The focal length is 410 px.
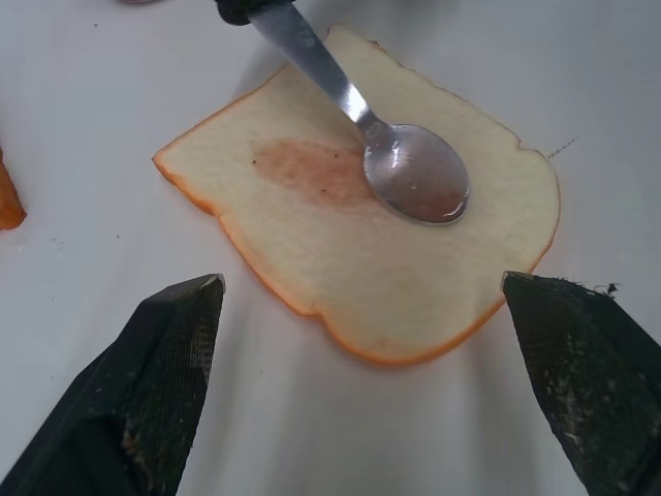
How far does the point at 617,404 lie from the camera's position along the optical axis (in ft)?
0.20

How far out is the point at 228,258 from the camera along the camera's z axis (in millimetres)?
151

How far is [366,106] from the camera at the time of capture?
0.14 meters

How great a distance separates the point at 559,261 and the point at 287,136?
0.359ft

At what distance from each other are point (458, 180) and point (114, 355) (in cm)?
11.8

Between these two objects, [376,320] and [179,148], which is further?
[179,148]

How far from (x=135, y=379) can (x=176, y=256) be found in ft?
0.33

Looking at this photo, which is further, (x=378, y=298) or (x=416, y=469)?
(x=378, y=298)

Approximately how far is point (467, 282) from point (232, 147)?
0.340 ft

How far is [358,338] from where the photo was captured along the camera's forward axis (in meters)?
0.13

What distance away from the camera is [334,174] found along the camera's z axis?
0.15 m

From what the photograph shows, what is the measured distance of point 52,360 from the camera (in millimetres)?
143

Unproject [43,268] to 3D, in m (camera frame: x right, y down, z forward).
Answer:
(-0.114, 0.006, 0.161)

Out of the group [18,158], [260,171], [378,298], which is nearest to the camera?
[378,298]

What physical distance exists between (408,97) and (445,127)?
0.02 m

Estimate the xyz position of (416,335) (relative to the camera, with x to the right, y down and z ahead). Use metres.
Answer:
(0.027, 0.026, 0.127)

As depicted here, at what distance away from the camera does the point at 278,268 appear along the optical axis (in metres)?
0.14

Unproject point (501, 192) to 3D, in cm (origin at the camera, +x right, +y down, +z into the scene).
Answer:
(6.3, -2.2, 14.8)

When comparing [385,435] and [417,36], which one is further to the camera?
[417,36]

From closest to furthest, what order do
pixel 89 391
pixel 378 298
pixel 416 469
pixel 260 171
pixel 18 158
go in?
pixel 89 391 < pixel 416 469 < pixel 378 298 < pixel 260 171 < pixel 18 158

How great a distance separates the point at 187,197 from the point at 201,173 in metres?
0.01

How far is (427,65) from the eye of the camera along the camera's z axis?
186 millimetres

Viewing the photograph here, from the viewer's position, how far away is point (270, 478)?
118mm
